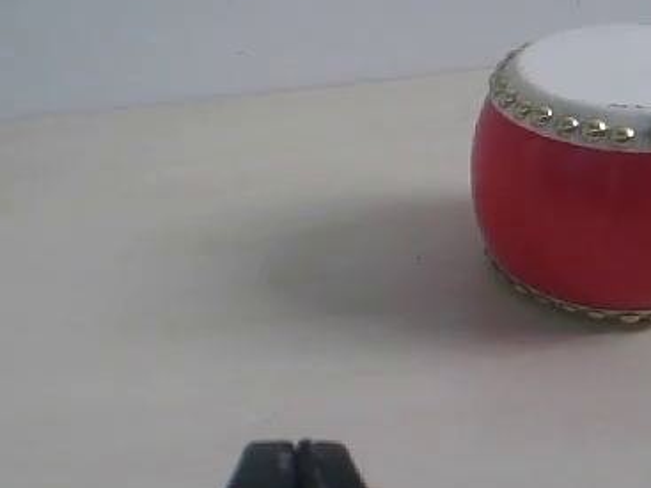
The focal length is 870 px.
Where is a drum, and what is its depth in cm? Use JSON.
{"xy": [630, 148], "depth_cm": 34.4}
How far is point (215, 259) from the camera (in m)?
0.484
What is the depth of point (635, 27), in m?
0.408
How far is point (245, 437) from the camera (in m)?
0.370
